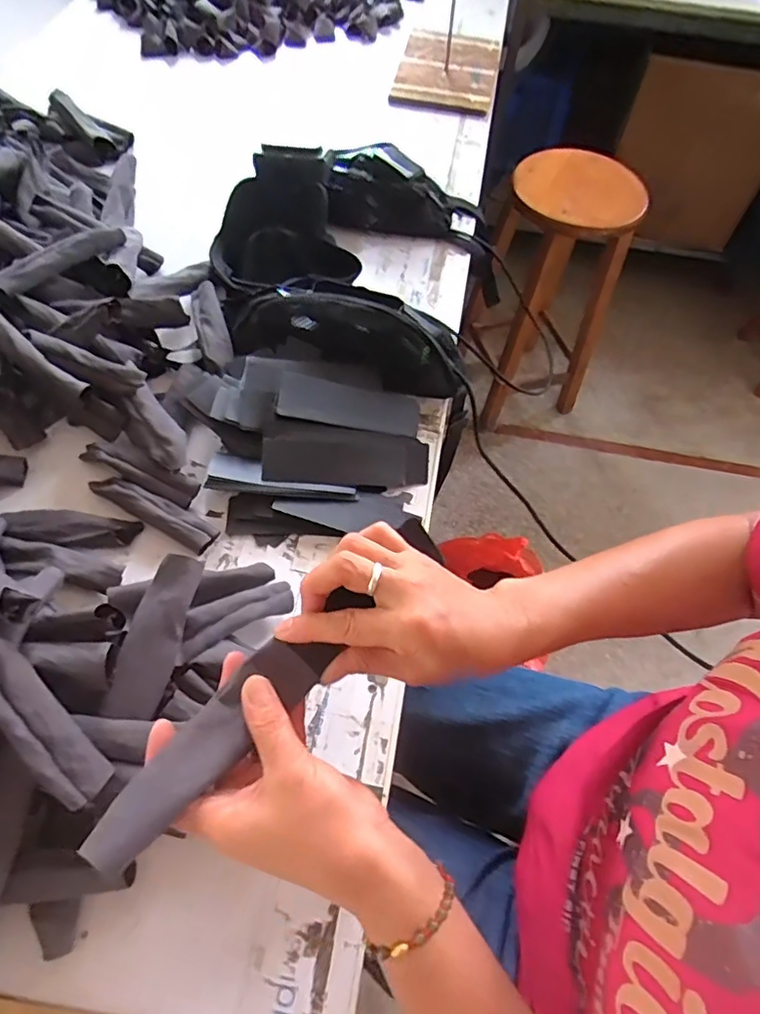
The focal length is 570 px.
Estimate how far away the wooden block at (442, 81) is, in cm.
107.7
